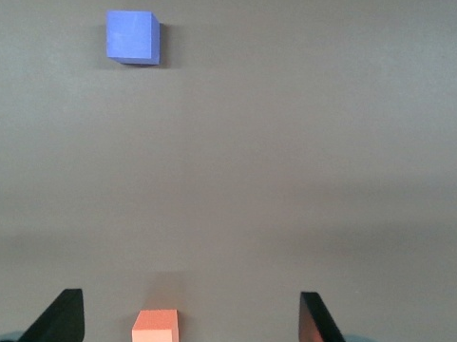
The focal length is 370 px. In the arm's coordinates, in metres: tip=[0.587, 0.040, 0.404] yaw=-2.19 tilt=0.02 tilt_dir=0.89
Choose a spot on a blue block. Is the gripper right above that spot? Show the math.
Blue block: at (133, 30)
Where the gripper would land: (214, 173)
Offset right in the picture ≈ -0.104 m
Offset up in the picture ≈ 0.199 m
Picture right, in the arm's axes = (cos(yaw), sin(yaw)) = (cos(-2.19), sin(-2.19)) = (-0.580, -0.814)
Picture up, in the arm's axes = (-sin(yaw), cos(yaw)) = (0.814, -0.580)
Move = offset right × picture right + offset up × picture up = -0.104 × (-0.580, -0.814) + 0.199 × (0.814, -0.580) = (0.222, -0.031) m
Target = tip + move = (0.587, 0.040) + (0.222, -0.031) = (0.809, 0.009) m
Distance to move = √(0.222² + (-0.031)²) = 0.224 m
Lined up (within 0.02 m)? 0.224 ≥ 0.02, so no
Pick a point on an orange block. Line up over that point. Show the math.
Orange block: at (156, 327)
Where the gripper would land: (214, 173)
Offset right in the picture ≈ -0.092 m
Offset up in the picture ≈ -0.231 m
Picture right, in the arm's axes = (cos(yaw), sin(yaw)) = (cos(-2.19), sin(-2.19)) = (-0.580, -0.814)
Picture up, in the arm's axes = (-sin(yaw), cos(yaw)) = (0.814, -0.580)
Move = offset right × picture right + offset up × picture up = -0.092 × (-0.580, -0.814) + (-0.231) × (0.814, -0.580) = (-0.135, 0.209) m
Target = tip + move = (0.587, 0.040) + (-0.135, 0.209) = (0.452, 0.249) m
Distance to move = √((-0.135)² + 0.209²) = 0.249 m
Lined up before moving (within 0.02 m)? 0.249 ≥ 0.02, so no
